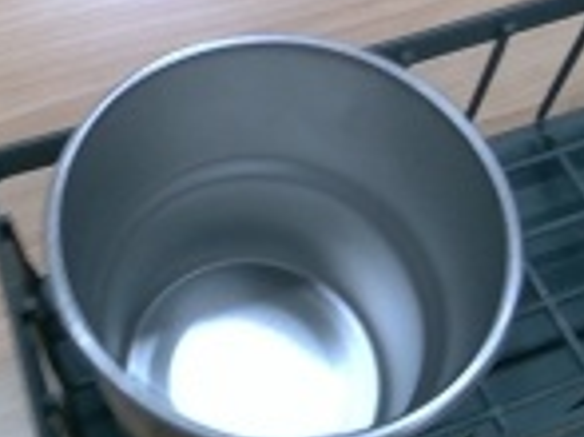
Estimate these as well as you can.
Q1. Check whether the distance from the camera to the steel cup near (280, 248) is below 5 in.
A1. no

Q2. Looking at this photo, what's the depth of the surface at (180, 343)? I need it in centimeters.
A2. The surface at (180, 343) appears at a camera distance of 19.7 cm.

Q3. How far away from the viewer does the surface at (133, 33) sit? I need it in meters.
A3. The surface at (133, 33) appears at a camera distance of 0.327 m.

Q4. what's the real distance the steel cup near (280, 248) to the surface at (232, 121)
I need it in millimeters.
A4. The actual distance between the steel cup near (280, 248) and the surface at (232, 121) is close to 38 mm.

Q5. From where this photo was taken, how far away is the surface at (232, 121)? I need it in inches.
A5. The depth of the surface at (232, 121) is 6.9 in.

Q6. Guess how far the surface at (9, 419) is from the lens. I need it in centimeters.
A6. From where the picture was taken, the surface at (9, 419) is about 25.4 cm away.

